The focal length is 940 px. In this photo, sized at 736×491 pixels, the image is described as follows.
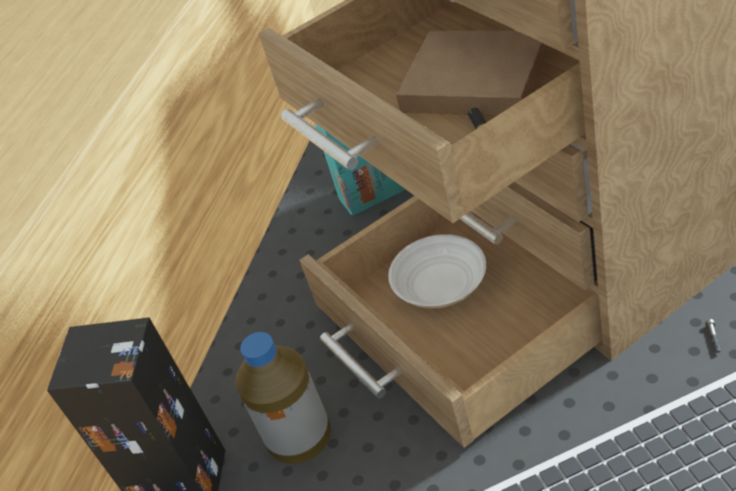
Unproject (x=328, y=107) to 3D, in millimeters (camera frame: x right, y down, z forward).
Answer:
(-34, -118, 805)

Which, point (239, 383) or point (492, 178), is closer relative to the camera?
point (492, 178)

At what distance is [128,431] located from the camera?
32.32 inches

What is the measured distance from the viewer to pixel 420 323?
1006 millimetres

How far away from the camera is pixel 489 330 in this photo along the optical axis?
3.208 feet

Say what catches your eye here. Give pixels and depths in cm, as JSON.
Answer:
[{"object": "box", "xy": [136, 408], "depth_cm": 79.7}]

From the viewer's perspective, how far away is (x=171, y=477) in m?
0.870

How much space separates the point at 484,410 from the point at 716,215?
0.295 m

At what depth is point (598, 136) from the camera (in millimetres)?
746

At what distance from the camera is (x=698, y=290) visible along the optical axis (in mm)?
968

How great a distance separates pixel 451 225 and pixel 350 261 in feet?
0.448

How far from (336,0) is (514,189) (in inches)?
105.91

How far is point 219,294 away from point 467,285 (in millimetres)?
611

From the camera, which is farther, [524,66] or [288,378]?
[288,378]

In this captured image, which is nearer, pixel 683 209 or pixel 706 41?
pixel 706 41

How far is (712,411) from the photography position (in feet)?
2.784

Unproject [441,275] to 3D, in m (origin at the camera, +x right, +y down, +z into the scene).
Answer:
(0.082, 0.033, 1.044)

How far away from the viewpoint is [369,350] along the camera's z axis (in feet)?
3.208
